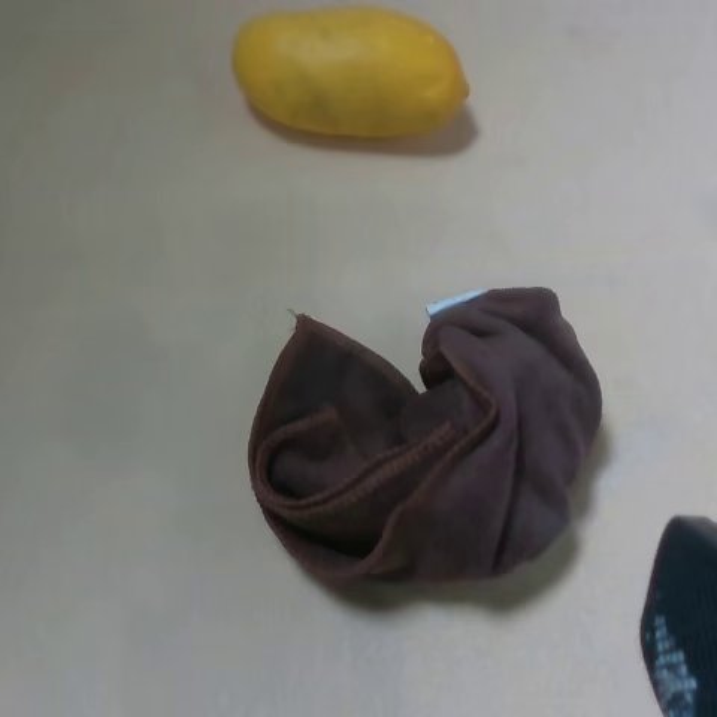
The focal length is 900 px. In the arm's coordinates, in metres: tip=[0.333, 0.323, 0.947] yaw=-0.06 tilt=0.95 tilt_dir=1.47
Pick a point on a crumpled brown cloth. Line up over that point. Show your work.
Crumpled brown cloth: pixel (432, 441)
Going straight down, the gripper lands: below the picture
Error right in the picture ~ 0.072 m
Error up in the picture ~ 0.104 m
Picture right, in the arm's axes = (cos(yaw), sin(yaw)) = (cos(-0.06), sin(-0.06)) = (0.998, -0.060)
Picture up, in the arm's axes = (-sin(yaw), cos(yaw)) = (0.060, 0.998)
Move = error right * picture right + error up * picture up = 0.072 * (0.998, -0.060) + 0.104 * (0.060, 0.998) = (0.078, 0.099) m
Target = tip + move = (0.333, 0.323) + (0.078, 0.099) = (0.411, 0.422) m
Length of the move = sqrt(0.078**2 + 0.099**2) = 0.126 m
Lined up before the move (within 0.02 m)? 0.126 >= 0.02, so no
